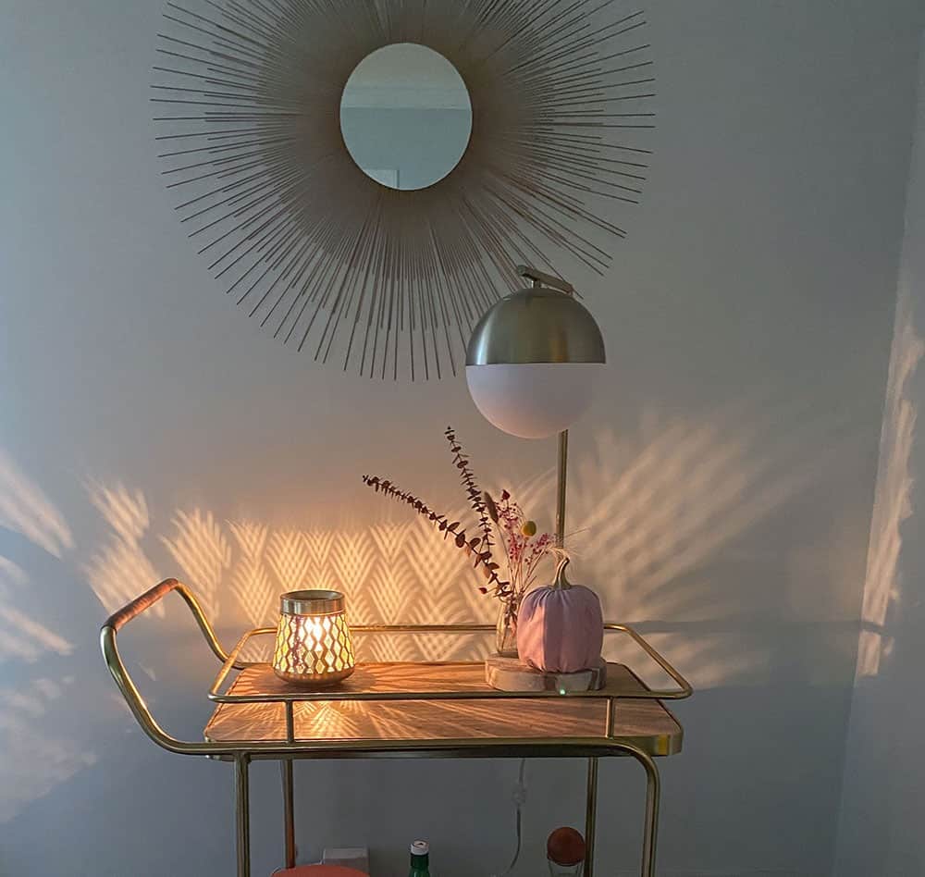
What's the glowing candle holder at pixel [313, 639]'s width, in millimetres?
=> Maybe 104 millimetres.
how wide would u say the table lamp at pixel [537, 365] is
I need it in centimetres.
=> Roughly 17.6 centimetres.
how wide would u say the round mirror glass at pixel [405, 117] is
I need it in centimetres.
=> Maybe 20.0 centimetres.
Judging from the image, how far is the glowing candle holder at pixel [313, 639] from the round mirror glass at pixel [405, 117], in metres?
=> I'd say 0.806 metres.
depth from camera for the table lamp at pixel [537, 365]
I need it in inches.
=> 62.1 inches from the camera.
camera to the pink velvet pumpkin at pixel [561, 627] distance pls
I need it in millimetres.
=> Approximately 1731 millimetres.
